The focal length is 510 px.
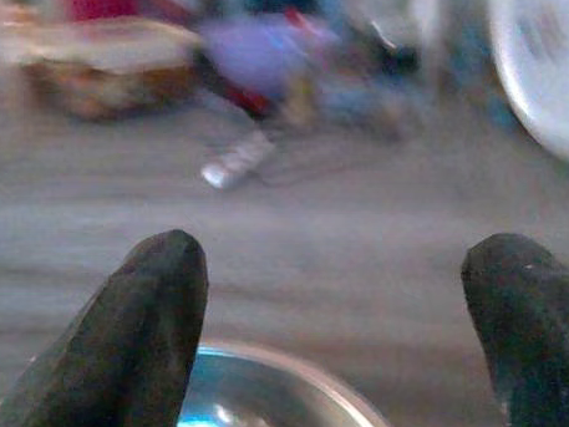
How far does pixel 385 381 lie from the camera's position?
185mm

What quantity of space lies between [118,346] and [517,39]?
35.0cm

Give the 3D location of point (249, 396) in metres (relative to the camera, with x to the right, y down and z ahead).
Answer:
(-0.012, 0.062, 0.169)

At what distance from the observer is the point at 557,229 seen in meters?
0.276

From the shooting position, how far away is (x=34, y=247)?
0.893ft

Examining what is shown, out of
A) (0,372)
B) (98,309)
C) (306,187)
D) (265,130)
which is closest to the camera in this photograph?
(98,309)

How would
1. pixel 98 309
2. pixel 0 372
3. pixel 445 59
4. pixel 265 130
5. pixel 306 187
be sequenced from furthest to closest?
1. pixel 445 59
2. pixel 265 130
3. pixel 306 187
4. pixel 0 372
5. pixel 98 309

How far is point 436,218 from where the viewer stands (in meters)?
0.289

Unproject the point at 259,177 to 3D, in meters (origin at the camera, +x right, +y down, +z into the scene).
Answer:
(-0.017, -0.024, 0.341)

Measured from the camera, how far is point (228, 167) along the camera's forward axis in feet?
1.143

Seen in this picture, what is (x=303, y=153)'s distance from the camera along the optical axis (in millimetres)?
373

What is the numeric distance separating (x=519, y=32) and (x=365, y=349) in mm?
254

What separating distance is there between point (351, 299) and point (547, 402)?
161 millimetres

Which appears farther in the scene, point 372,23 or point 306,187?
point 372,23

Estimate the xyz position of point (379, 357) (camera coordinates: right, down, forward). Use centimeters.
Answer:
(3.7, 5.7, 19.5)

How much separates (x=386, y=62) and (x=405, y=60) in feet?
0.060

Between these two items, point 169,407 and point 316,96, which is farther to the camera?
point 316,96

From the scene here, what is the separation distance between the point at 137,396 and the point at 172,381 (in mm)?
16

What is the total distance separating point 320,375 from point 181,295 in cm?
9.3

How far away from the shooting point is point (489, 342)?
8.6 cm

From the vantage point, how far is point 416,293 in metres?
0.230

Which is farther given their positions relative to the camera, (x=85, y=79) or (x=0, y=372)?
(x=85, y=79)

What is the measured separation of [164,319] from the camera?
2.98 inches
